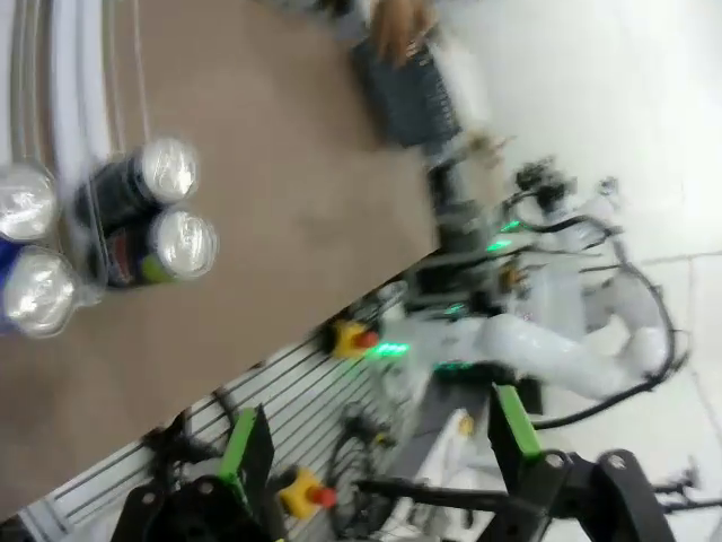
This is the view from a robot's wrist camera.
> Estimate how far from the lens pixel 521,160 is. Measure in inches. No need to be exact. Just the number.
159
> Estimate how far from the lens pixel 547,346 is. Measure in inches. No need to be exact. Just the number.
33
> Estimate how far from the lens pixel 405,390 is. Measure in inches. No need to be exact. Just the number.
43
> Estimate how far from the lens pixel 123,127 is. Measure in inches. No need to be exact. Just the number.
14
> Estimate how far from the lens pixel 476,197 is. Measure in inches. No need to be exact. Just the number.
104
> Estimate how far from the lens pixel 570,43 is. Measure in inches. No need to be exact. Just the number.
132
